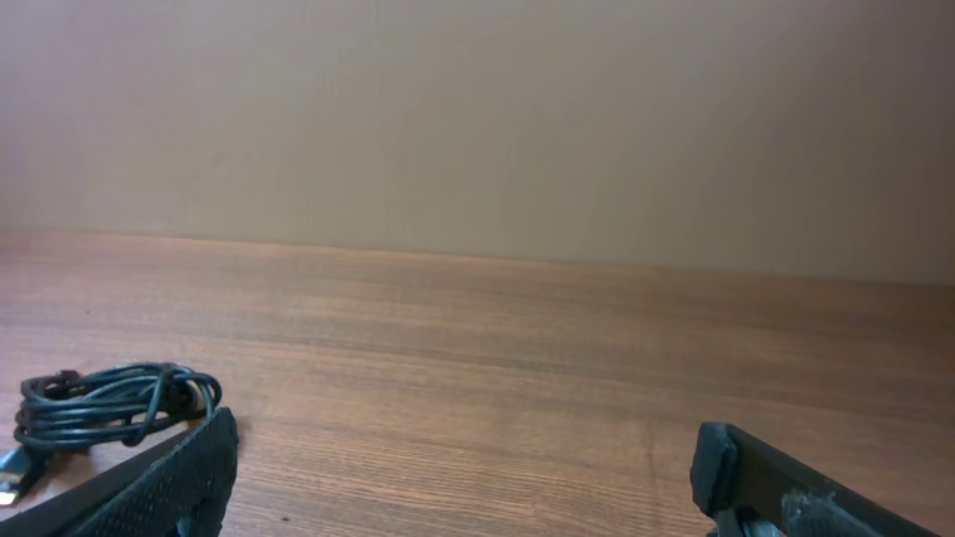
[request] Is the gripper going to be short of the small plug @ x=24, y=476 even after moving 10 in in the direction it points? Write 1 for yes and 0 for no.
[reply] 0
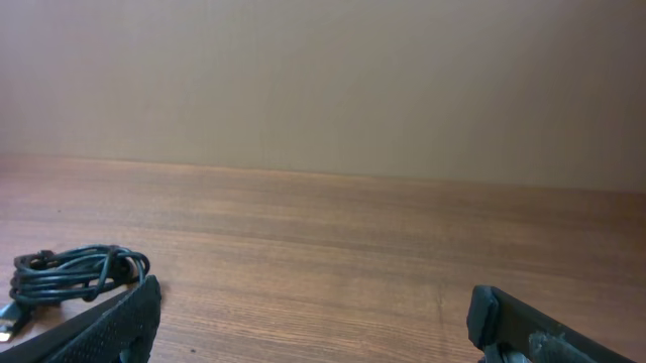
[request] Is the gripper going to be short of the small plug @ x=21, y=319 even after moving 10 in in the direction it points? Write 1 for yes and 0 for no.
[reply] 0
